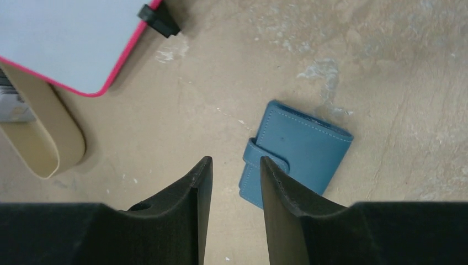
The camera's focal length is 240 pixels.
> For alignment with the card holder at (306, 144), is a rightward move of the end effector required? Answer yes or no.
Yes.
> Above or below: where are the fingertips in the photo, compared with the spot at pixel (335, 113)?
Below.
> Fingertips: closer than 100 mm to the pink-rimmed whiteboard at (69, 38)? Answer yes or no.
No.
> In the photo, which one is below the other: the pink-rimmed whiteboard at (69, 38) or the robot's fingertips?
The robot's fingertips.
